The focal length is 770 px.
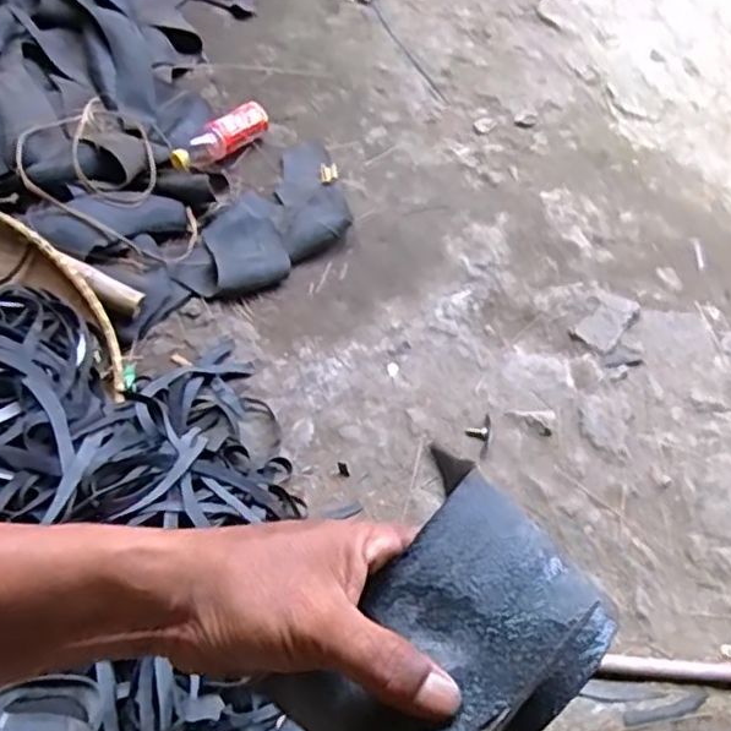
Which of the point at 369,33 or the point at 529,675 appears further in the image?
the point at 369,33

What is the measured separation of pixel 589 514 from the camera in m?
0.970

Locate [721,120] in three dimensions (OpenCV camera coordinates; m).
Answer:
(0.652, -0.446, 1.482)

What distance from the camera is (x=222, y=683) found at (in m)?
0.735

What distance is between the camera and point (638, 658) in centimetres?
87.1

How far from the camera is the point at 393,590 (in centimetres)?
33.7

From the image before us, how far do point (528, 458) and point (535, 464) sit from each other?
0.013 meters

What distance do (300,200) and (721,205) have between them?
0.718m

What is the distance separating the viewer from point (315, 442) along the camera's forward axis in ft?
3.214

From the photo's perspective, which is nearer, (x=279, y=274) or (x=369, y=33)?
(x=279, y=274)

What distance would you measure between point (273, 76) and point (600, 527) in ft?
3.112

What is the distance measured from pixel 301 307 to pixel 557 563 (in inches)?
32.72

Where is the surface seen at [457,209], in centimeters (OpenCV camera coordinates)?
(14.9, -25.2, 128.6)

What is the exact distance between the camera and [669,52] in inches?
61.03

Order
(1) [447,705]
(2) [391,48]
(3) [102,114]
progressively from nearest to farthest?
1. (1) [447,705]
2. (3) [102,114]
3. (2) [391,48]

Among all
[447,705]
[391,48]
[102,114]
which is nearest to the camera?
[447,705]

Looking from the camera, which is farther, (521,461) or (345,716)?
(521,461)

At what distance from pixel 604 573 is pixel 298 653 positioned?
757 millimetres

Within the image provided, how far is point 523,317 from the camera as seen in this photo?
46.38 inches

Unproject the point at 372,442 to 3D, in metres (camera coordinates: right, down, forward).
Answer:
(0.009, 0.101, 0.995)

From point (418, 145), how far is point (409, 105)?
9.4 cm

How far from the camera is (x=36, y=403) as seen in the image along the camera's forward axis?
82.0cm

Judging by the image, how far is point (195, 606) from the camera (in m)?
0.306
